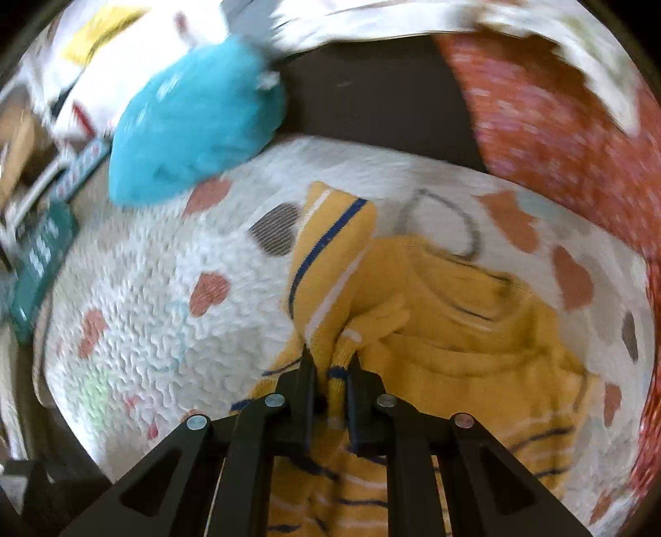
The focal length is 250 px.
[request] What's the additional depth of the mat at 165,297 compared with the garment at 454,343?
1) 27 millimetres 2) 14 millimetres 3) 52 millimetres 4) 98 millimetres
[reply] 4
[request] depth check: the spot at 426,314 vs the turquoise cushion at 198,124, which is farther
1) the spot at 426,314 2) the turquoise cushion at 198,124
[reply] 2
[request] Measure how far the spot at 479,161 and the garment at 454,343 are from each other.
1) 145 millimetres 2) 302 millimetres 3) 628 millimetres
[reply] 2
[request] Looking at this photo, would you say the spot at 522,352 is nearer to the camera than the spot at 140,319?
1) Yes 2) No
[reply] 1
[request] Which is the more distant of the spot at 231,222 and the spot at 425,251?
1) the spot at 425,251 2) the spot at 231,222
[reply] 2
